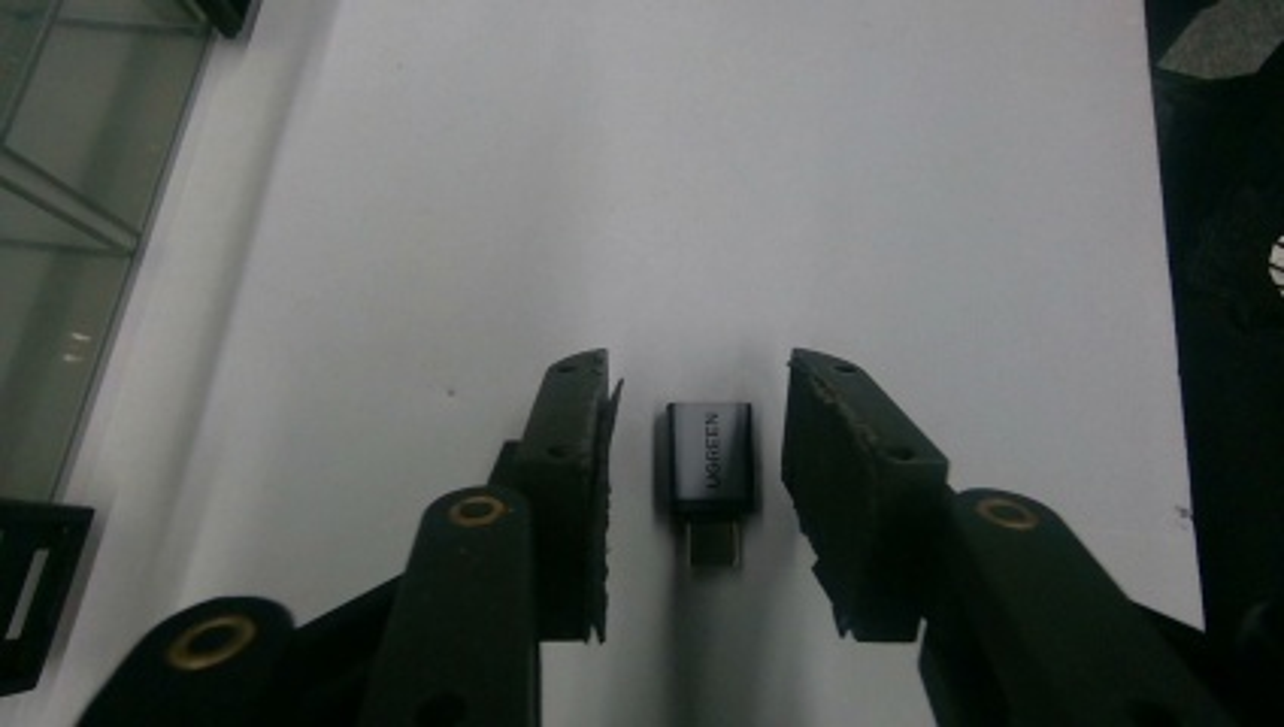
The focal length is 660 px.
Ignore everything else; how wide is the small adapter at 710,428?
1.4 cm
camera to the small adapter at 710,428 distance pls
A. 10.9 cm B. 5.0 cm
A
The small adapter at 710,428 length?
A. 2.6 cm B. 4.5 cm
A
